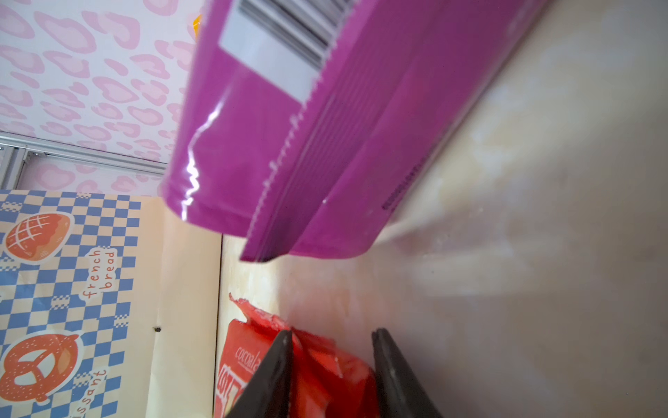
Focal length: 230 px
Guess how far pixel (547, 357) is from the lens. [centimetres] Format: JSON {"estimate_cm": 6.2}
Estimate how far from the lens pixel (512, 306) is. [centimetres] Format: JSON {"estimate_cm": 6.9}
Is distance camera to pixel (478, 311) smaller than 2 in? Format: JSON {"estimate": false}
